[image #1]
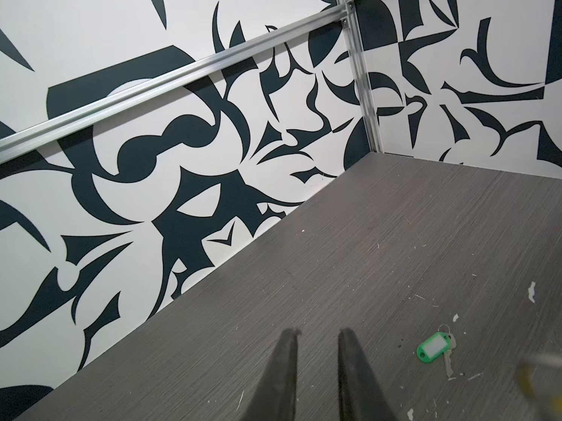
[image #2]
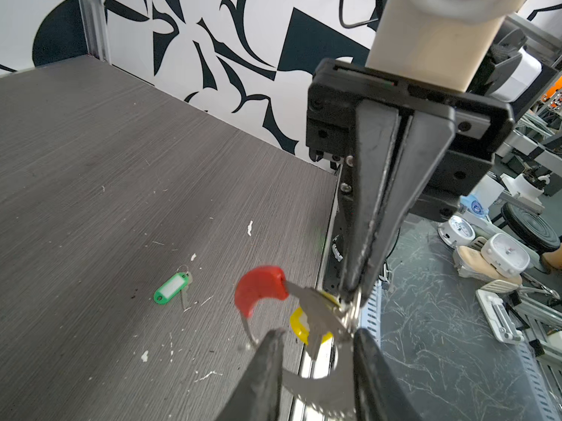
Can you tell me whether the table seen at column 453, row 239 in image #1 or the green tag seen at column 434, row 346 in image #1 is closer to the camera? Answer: green tag
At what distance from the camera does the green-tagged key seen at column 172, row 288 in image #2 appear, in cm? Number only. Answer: 38.9
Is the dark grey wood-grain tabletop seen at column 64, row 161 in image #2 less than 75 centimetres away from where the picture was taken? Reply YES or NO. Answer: YES
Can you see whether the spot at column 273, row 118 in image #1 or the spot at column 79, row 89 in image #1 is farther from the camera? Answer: spot at column 273, row 118 in image #1
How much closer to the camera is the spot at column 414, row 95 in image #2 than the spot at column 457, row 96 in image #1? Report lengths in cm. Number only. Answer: 46.0
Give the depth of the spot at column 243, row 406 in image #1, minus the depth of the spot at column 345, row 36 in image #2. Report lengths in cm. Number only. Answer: -15.9
